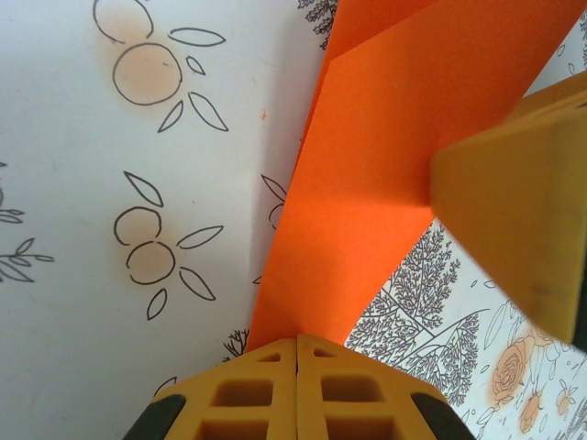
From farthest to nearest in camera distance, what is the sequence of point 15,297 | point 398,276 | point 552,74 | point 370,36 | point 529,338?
point 529,338 → point 552,74 → point 398,276 → point 370,36 → point 15,297

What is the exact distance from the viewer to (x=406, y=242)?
9.3 cm

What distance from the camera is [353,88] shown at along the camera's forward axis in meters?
0.076

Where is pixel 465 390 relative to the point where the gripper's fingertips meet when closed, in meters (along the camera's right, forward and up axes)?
(0.069, 0.050, -0.034)

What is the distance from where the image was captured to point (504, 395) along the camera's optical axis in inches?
6.34

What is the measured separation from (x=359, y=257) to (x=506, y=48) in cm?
5.8

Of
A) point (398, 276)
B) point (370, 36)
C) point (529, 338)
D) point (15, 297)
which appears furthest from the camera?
point (529, 338)

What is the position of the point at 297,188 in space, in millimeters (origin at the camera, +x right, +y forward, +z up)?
(2, 80, 7)

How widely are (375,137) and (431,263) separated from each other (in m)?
0.060

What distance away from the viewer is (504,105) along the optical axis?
85mm

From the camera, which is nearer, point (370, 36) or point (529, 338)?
point (370, 36)

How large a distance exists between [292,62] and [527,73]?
55mm

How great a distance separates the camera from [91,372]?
7.1 cm

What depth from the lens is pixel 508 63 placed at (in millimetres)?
82

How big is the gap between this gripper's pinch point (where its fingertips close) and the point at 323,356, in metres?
0.014

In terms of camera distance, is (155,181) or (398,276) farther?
(398,276)

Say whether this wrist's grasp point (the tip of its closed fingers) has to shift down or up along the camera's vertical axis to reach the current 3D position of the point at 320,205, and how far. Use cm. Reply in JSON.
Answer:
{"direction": "up", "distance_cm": 3.8}

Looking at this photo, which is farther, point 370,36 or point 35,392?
point 370,36

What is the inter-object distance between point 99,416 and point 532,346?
18.1 centimetres

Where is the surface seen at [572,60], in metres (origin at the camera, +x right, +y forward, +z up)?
(0.117, 0.148, 0.066)

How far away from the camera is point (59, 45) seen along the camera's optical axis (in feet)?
0.199

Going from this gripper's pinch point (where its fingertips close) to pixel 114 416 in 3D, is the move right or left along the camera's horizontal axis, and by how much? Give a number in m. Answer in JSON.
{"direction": "left", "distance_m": 0.039}

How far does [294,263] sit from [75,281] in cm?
4.4

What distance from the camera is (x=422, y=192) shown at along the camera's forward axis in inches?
3.33

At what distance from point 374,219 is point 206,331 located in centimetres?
4.7

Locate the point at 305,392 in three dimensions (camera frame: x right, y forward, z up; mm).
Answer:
(3, 64, -31)

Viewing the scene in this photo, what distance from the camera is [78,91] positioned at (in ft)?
0.207
